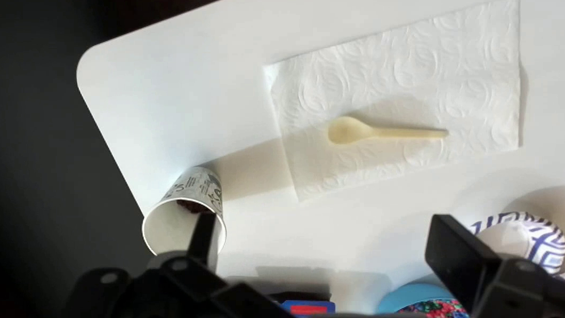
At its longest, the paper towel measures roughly 27.6 cm.
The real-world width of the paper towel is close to 17.5 cm.
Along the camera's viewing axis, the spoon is 47.5 cm out.
